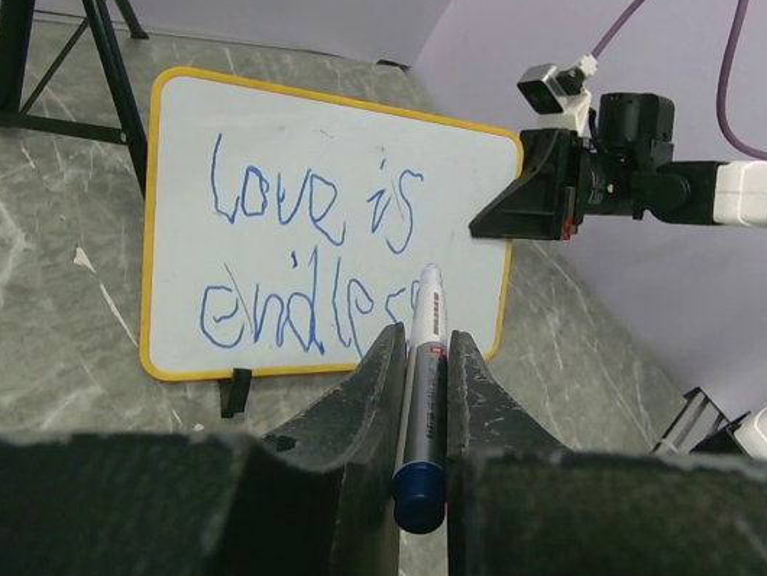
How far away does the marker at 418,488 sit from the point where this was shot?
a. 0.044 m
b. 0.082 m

a

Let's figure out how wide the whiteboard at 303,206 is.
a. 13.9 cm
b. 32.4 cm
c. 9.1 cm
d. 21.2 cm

d

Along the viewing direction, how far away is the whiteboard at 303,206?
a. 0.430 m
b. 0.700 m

a

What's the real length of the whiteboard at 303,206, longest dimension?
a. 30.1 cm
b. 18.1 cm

a

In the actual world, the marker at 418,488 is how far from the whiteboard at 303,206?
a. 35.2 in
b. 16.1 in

b

